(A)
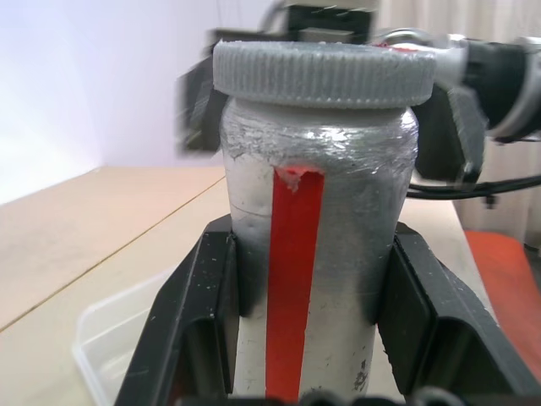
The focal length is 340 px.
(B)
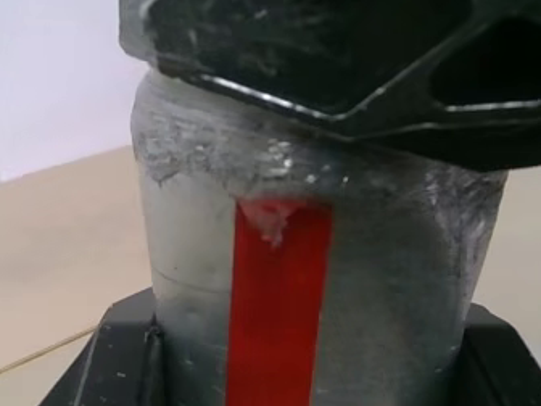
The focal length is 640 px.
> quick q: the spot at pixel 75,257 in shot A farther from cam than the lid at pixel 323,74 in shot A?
Yes.
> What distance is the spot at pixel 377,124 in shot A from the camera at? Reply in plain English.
Around 6 centimeters.
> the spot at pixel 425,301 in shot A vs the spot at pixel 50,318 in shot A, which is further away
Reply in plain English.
It would be the spot at pixel 50,318 in shot A.
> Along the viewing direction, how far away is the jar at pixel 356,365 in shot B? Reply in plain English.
About 7 centimeters.
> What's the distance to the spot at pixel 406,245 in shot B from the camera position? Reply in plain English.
The spot at pixel 406,245 in shot B sits about 6 centimeters away.
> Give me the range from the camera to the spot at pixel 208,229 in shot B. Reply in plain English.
About 7 centimeters from the camera.
